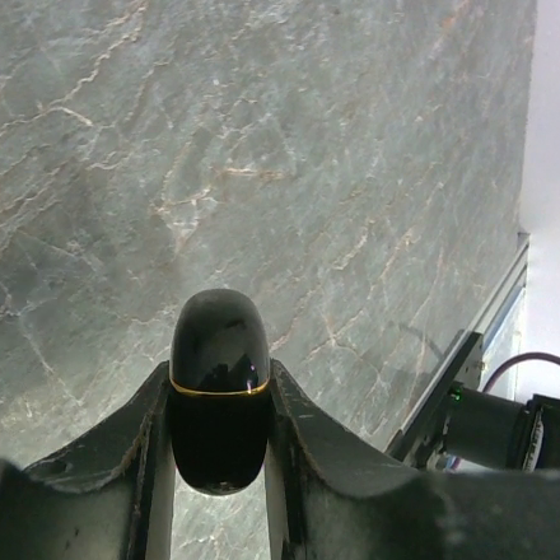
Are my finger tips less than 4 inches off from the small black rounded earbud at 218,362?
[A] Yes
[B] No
A
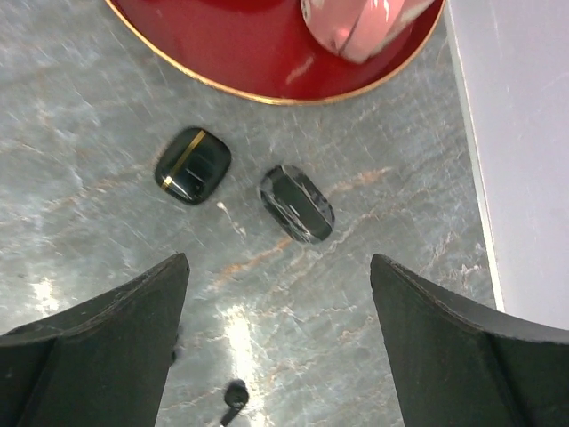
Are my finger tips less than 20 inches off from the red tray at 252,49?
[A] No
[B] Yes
B
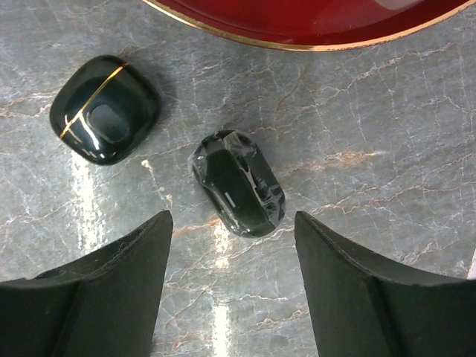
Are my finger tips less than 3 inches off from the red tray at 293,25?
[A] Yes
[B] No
B
